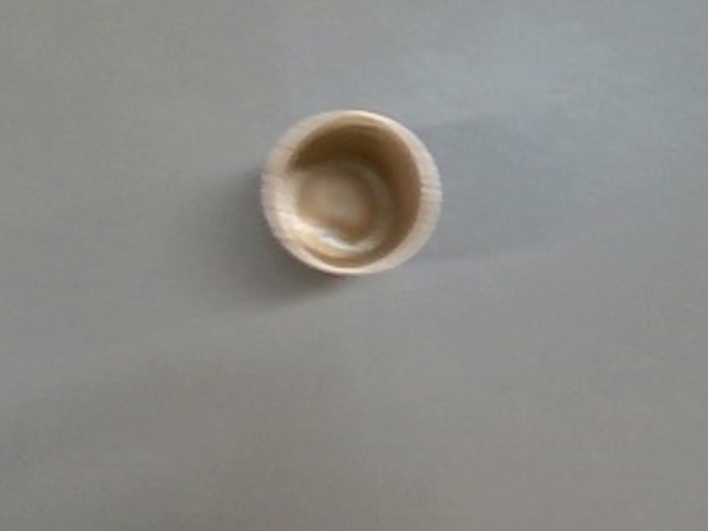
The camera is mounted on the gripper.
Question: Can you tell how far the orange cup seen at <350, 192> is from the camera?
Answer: 57.4 centimetres

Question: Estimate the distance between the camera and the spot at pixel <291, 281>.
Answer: 58.6 centimetres

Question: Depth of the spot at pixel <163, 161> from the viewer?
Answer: 57.9 centimetres

